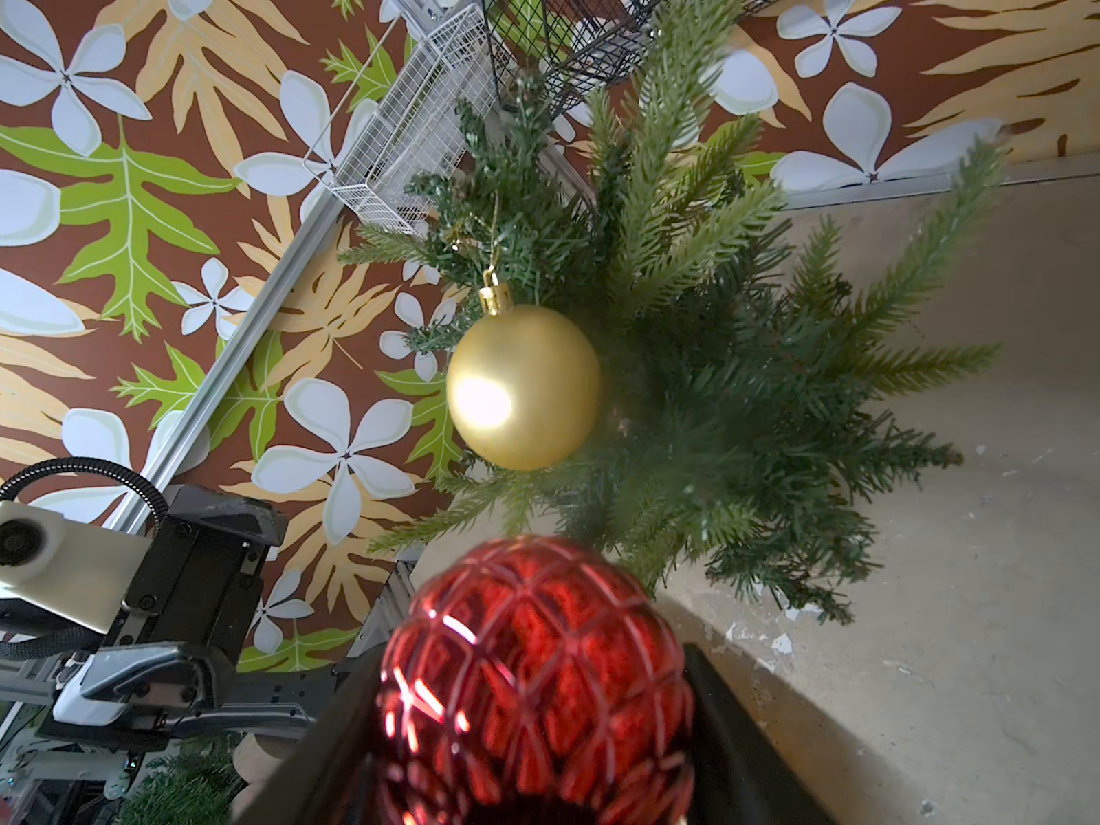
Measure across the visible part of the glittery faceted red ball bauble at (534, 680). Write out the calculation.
Actual size ≈ 4.6 cm
Edges: (382, 680), (684, 680)
Size in pixels = 684 - 382 = 302 px
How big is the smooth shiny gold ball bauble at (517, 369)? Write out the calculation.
Actual size ≈ 5.2 cm
Edges: (497, 314), (552, 463)
Size in pixels = √((552 - 497)² + (463 - 314)²) = 159 px
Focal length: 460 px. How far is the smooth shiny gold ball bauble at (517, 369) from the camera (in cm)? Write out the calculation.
Depth = focal length × actual size / size in pixels = 460 × 5.2 / 159 = 15.0 cm
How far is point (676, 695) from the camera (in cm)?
6.9
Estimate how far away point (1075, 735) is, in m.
0.254
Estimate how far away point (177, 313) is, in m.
0.621
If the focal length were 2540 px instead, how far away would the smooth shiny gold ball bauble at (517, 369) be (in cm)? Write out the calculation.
Depth = focal length × actual size / size in pixels = 2540 × 5.2 / 159 = 83.1 cm
